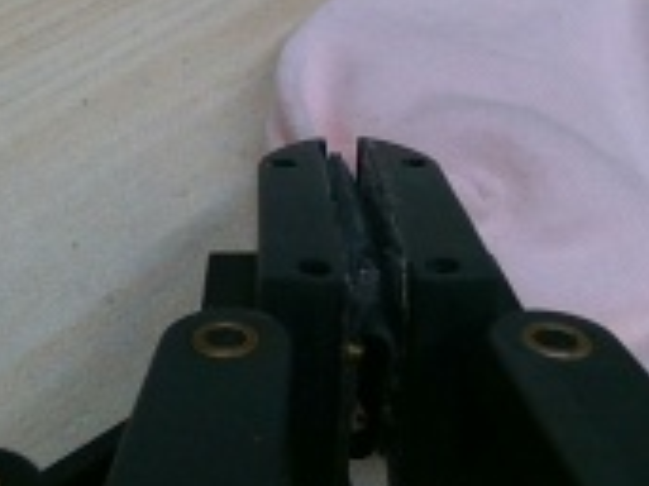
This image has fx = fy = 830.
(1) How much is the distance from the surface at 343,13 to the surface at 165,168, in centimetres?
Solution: 3.9 cm
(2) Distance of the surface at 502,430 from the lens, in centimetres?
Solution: 5.4 cm
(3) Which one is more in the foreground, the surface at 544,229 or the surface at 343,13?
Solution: the surface at 544,229
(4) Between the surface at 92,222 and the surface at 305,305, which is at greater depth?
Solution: the surface at 92,222
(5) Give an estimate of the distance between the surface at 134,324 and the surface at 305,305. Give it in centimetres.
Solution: 5.6 cm
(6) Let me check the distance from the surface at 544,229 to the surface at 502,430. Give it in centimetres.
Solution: 6.0 cm
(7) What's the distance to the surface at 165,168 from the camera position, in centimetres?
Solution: 11.9 cm
